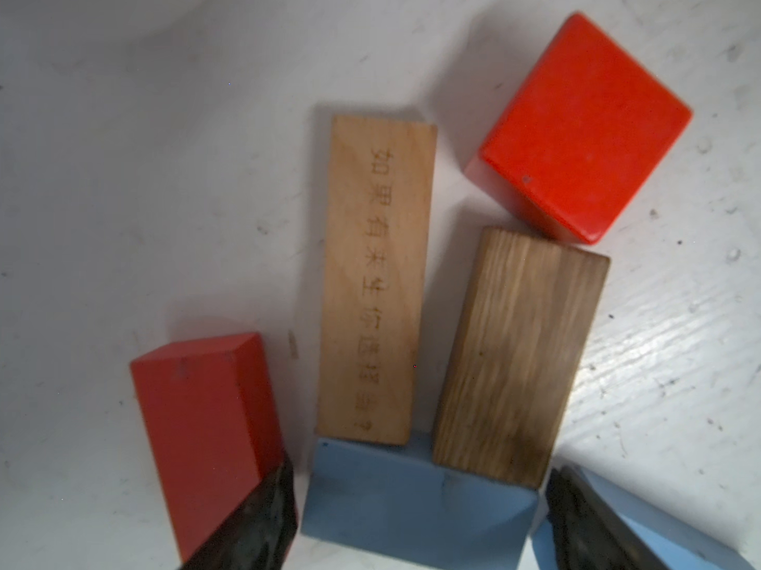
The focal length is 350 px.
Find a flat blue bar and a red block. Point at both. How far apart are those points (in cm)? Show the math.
Flat blue bar: at (408, 514), depth ≈ 9.5 cm
Red block: at (207, 439), depth ≈ 9.3 cm
Difference in the image plane ≈ 5.7 cm
Depth difference = 9.5 - 9.3 = 0.2 cm
Total distance = sqrt(difference in the image plane^2 + depth difference^2) = sqrt(5.7^2 + 0.2^2) = 5.7 cm
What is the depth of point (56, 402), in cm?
10.9
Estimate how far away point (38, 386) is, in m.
0.108
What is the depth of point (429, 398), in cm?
10.5
